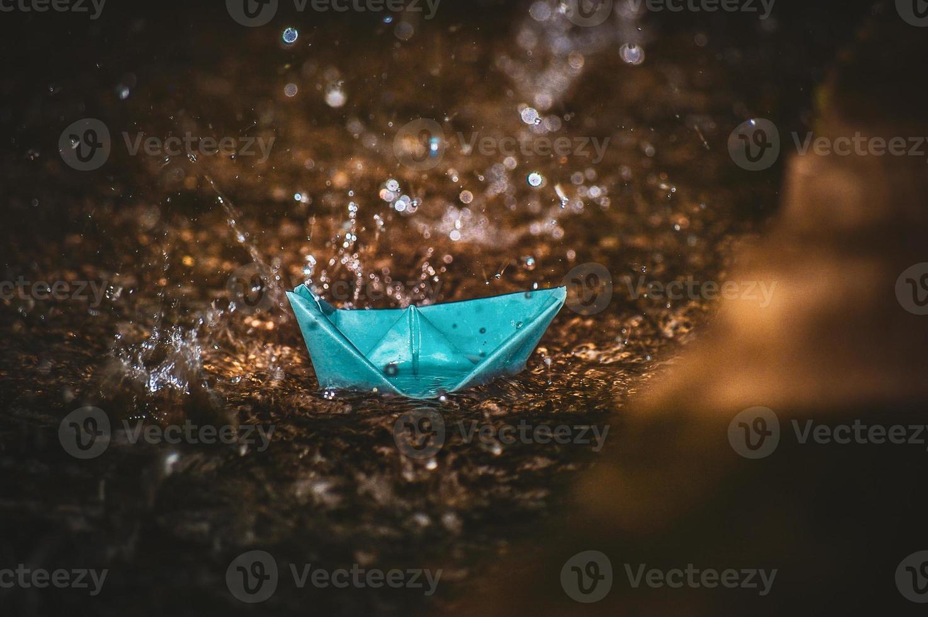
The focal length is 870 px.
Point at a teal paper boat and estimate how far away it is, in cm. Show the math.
Position in the image: (423, 340)
Endpoints: (309, 349), (546, 329)
Span in the image = sqrt((546 - 309)^2 + (349 - 329)^2) = 238 px
True span ≈ 14.3 cm
Distance = focal length * true span / span in the image = 870 * 14.3 / 238 = 52.3 cm
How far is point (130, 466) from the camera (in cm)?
48.7
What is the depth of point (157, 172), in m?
0.64
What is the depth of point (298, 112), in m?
0.65
